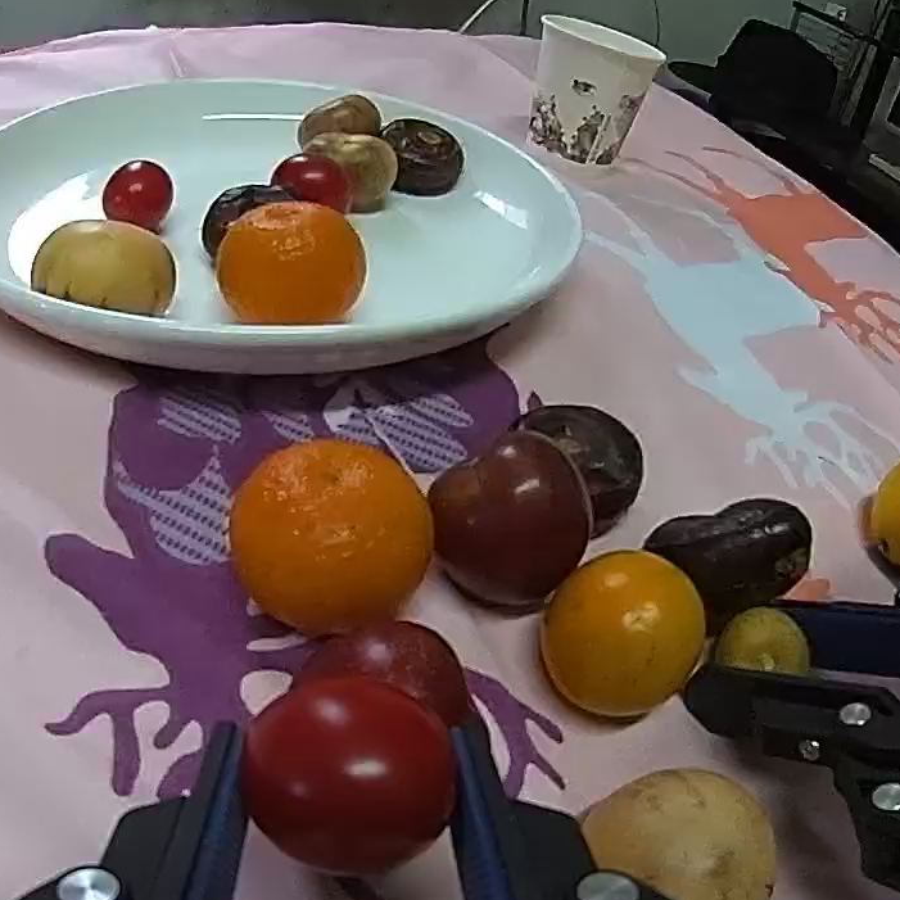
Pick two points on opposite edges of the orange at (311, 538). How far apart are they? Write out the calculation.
True size ~ 4.4 cm
Edge pixels: (231, 559), (428, 510)
Size in the image = sqrt((428 - 231)**2 + (559 - 510)**2) = 203 px
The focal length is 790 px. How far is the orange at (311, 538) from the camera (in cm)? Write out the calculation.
Depth = focal length * true size / size in the image = 790 * 4.4 / 203 = 17.1 cm
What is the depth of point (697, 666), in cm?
18.5
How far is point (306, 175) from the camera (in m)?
0.284
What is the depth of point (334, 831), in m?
0.101
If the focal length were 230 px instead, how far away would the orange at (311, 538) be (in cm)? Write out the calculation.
Depth = focal length * true size / size in the image = 230 * 4.4 / 203 = 5.0 cm
